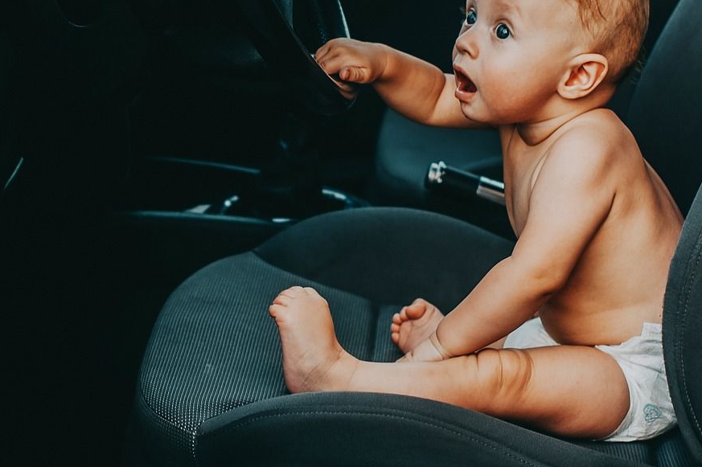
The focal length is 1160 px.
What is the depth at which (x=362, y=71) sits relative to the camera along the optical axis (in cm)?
147

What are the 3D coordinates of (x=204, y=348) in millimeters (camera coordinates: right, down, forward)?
(-164, 129, 1296)

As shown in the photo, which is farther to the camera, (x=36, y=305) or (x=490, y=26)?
(x=36, y=305)

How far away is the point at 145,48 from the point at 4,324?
53 centimetres

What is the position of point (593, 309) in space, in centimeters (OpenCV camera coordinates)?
(27, 9, 136)

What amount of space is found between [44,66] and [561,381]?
2.75 ft

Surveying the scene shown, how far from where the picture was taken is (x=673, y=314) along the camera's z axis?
1.12 meters

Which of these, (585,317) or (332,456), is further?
(585,317)

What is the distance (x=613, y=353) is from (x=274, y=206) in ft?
2.93

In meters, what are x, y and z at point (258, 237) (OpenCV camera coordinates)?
(-0.15, 0.01, 1.93)

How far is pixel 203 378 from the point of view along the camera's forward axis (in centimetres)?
125

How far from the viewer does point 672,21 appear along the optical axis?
1.56 m

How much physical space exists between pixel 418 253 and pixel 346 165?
3.31 ft

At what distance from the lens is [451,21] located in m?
2.58

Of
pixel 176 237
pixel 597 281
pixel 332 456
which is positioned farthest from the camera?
pixel 176 237

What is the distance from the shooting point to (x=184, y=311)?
4.48ft

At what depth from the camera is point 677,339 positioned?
113 cm

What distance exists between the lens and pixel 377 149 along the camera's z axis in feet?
6.70

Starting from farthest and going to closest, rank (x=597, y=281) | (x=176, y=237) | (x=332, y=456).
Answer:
(x=176, y=237) > (x=597, y=281) > (x=332, y=456)

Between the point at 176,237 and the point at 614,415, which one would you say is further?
the point at 176,237

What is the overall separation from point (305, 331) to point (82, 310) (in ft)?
2.91

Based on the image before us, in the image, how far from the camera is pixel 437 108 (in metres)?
1.58

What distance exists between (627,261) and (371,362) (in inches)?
12.1
